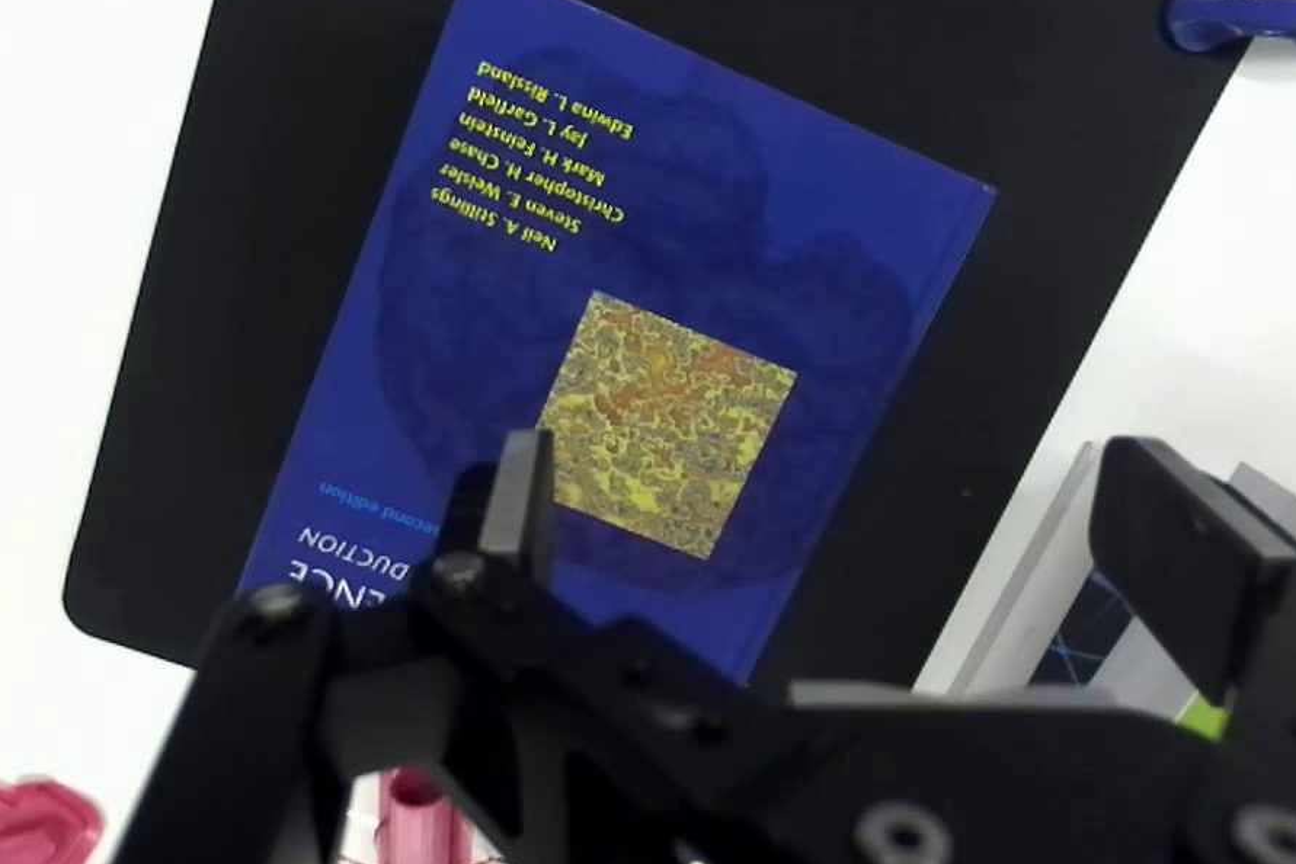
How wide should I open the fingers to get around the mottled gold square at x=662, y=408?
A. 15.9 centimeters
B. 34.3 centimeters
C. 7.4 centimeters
C

